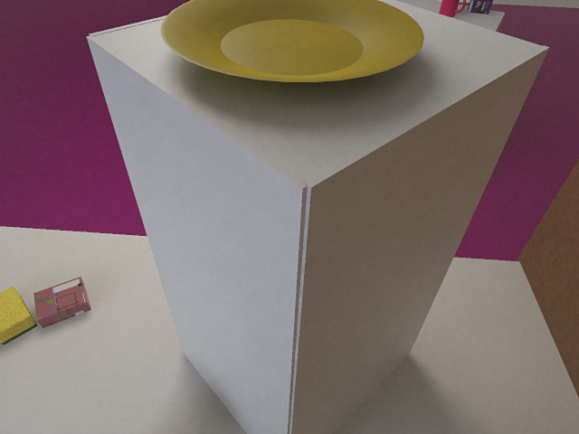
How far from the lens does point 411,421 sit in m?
0.652

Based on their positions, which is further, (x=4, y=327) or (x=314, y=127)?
(x=4, y=327)

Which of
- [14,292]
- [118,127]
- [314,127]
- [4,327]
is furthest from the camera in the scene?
[14,292]

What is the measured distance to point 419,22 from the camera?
0.403 metres

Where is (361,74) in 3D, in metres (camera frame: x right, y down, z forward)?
(0.047, -0.093, 0.271)

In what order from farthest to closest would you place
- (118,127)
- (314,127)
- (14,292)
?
(14,292), (118,127), (314,127)

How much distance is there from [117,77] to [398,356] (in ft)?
1.880

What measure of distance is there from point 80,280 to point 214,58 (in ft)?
2.123

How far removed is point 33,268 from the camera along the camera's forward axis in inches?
33.52

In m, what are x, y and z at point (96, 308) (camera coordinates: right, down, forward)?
(-0.365, 0.173, 0.786)

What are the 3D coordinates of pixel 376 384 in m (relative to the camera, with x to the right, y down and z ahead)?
(0.142, 0.272, 0.675)

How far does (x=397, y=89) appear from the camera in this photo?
30.0cm

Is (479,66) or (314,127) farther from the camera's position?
(479,66)

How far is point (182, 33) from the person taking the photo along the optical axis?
0.325 metres

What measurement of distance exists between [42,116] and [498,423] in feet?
8.904

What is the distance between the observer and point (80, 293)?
0.777 m

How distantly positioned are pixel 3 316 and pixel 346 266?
2.298ft

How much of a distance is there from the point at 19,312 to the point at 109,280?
157 mm

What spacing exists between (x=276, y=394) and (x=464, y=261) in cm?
61.7

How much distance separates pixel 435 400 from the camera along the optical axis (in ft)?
2.220

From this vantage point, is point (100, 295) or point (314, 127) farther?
point (100, 295)

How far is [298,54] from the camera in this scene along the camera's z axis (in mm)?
330

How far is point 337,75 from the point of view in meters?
0.283
